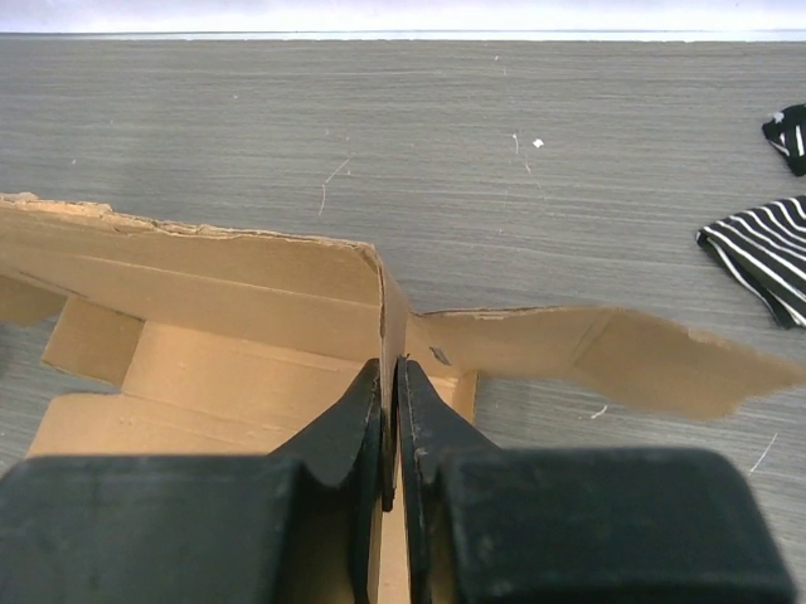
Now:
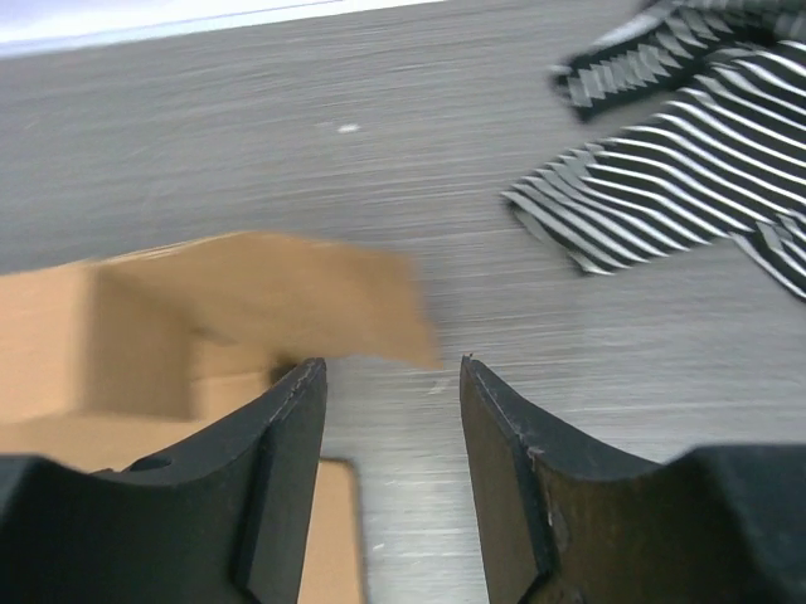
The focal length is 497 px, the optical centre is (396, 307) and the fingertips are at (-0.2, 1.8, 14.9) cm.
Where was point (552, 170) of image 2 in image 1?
[764, 214]
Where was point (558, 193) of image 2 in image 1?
[768, 237]
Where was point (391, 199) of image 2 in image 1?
[576, 216]
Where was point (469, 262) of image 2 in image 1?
[650, 291]
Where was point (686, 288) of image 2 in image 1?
out of view
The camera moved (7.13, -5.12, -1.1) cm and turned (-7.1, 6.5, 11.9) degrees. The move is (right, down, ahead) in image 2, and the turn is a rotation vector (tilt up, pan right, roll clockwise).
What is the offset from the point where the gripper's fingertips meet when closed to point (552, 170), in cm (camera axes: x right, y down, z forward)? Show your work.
Match in image 1: (764, 214)
Lens distortion: small
Without the rotation = (764, 214) rotated by (7.1, -6.5, -11.9) degrees = (664, 91)
Shift in x = 664 - 552 = 112 px
Pixels from centre = 664 - 396 = 268 px
Depth = (focal length * move right - pixels from centre * move ahead) / shift = (497 * 7.13 - 268 * (-1.1)) / 112 = (3543.61 - (-294.8)) / 112 = 3838.41 / 112 = 34.3 cm
Right of the camera ≈ 10.9 cm
Down from the camera ≈ -9.6 cm
Offset = (right, down, depth) - fingertips = (10.9, -9.6, 34.3) - (-0.2, 1.8, 14.9) = (11.1, -11.4, 19.4) cm
Between the fingers? no
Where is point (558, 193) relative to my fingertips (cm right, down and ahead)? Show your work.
Match in image 1: (768, 237)
Lens distortion: small
Without the rotation = (768, 237) rotated by (7.1, -6.5, -11.9) degrees = (670, 113)
Shift in x = 670 - 558 = 112 px
Pixels from centre = 670 - 396 = 274 px
Depth = (focal length * move right - pixels from centre * move ahead) / shift = (497 * 7.13 - 274 * (-1.1)) / 112 = (3543.61 - (-301.4)) / 112 = 3845.01 / 112 = 34.3 cm
Right of the camera ≈ 11.3 cm
Down from the camera ≈ -8.0 cm
Offset = (right, down, depth) - fingertips = (11.3, -8.0, 34.3) - (-0.2, 1.8, 14.9) = (11.5, -9.8, 19.4) cm
Between the fingers? no
